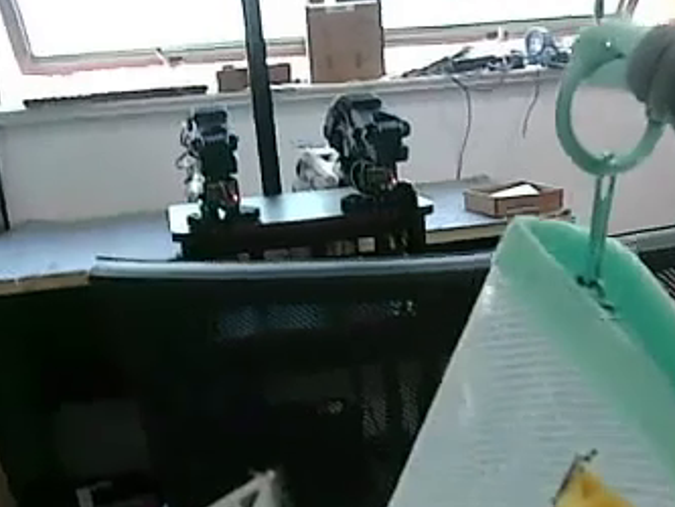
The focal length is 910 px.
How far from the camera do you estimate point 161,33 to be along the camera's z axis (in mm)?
1971

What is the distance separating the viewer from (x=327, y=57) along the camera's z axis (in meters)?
1.99

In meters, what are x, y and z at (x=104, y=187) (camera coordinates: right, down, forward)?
(-0.451, -0.126, 1.792)

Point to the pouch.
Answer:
(507, 420)

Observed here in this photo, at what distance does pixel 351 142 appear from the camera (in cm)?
126.1

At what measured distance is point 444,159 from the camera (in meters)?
2.06

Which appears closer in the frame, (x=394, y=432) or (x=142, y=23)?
(x=394, y=432)

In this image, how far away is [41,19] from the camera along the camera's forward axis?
6.293 feet

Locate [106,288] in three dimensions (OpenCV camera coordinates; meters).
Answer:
(-0.146, 0.023, 0.578)

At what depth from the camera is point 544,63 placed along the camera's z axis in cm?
208.6

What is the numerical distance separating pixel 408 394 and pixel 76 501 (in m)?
1.18

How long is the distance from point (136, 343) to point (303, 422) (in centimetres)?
13.0

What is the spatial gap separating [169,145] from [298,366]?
126.4cm

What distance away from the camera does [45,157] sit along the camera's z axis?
1.76m

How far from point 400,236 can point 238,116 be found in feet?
2.21

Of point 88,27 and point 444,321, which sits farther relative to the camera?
point 88,27

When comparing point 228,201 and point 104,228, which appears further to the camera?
point 104,228

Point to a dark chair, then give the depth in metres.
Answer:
[284, 382], 0.623 metres

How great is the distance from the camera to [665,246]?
613 millimetres
